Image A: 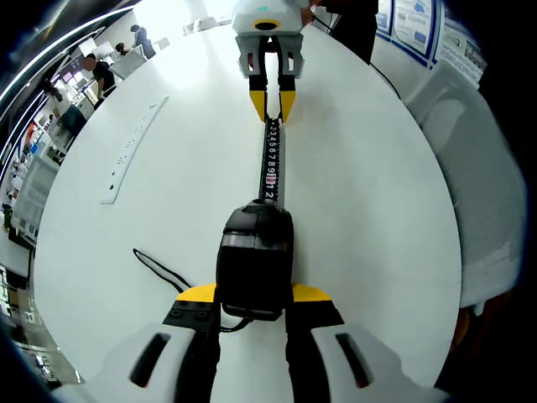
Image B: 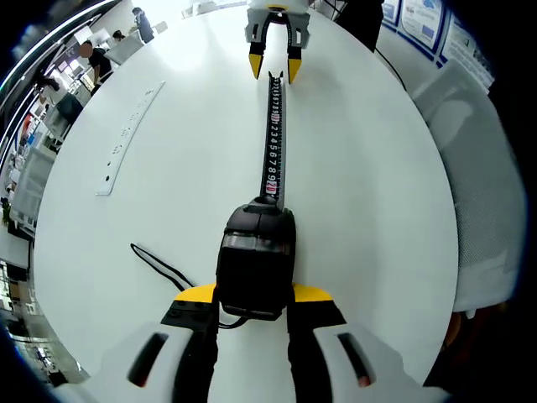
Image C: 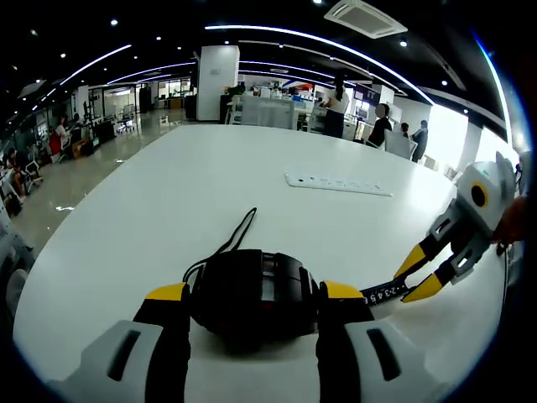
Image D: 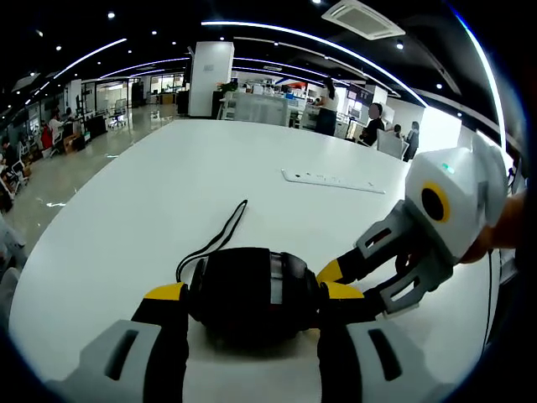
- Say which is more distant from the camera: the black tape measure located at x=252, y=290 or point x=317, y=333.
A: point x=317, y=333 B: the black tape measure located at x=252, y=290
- A
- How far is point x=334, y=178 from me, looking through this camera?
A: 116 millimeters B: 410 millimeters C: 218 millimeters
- B
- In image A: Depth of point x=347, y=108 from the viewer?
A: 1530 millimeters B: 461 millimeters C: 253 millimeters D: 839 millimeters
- C
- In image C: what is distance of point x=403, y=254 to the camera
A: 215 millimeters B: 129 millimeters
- A
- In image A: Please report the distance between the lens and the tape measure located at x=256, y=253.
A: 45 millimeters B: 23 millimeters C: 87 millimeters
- C
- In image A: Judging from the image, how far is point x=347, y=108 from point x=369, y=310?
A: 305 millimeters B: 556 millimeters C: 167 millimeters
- A
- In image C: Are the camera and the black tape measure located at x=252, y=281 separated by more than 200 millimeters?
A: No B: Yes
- A
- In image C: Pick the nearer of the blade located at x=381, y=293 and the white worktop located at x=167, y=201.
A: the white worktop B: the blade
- B
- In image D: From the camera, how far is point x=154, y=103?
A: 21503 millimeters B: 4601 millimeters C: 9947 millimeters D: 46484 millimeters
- B
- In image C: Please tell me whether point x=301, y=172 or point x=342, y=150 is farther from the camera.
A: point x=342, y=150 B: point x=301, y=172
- A
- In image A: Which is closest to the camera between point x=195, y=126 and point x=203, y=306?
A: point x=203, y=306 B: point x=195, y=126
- A
